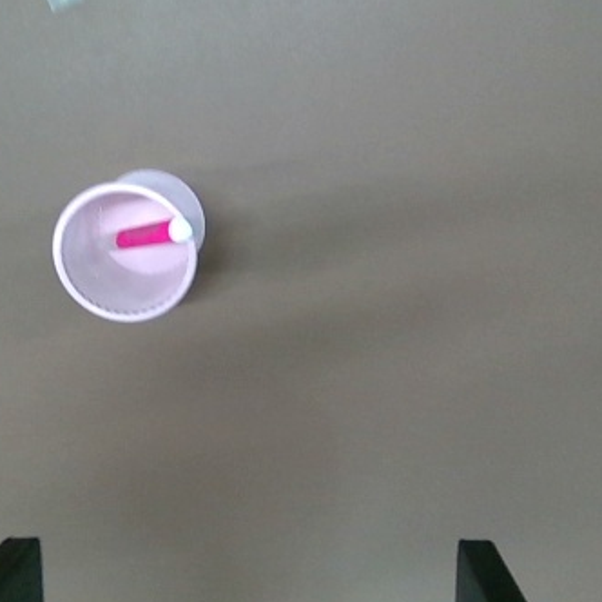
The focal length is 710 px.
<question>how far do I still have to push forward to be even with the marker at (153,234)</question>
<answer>Looks like 0.372 metres.</answer>
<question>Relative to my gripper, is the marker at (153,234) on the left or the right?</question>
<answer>The answer is left.</answer>
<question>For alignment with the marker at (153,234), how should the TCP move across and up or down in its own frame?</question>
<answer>Go 0.099 metres left and 0.069 metres up.</answer>
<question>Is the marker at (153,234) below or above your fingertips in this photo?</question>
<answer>The marker at (153,234) appears above the fingertips in the photo.</answer>
